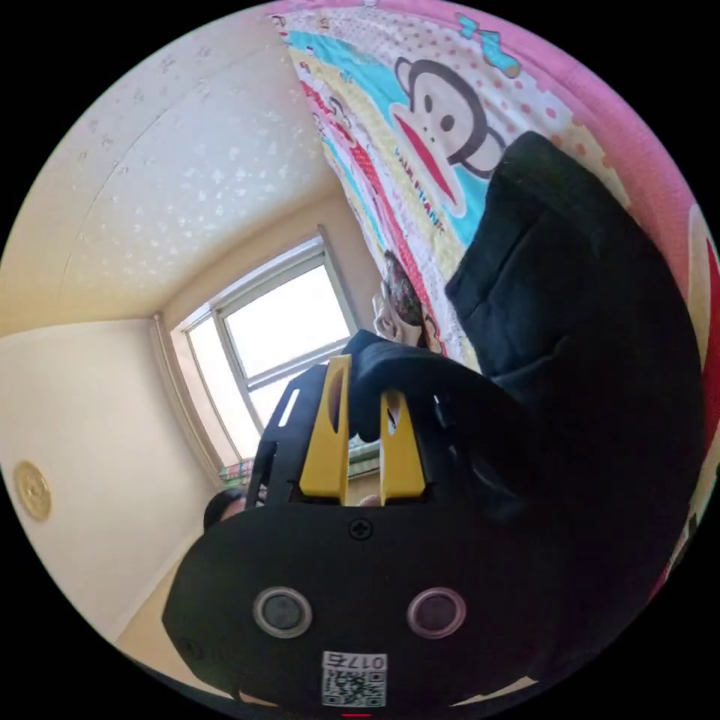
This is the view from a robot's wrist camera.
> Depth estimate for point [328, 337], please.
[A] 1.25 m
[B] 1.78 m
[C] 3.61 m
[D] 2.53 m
B
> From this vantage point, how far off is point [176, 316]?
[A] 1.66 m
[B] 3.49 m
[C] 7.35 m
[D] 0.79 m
A
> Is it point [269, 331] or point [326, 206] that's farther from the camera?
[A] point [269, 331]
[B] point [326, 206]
A
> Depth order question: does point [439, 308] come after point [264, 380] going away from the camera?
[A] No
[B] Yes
A
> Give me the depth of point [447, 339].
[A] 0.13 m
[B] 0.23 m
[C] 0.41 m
C
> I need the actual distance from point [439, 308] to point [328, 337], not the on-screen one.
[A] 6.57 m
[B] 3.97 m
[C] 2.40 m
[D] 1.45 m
D
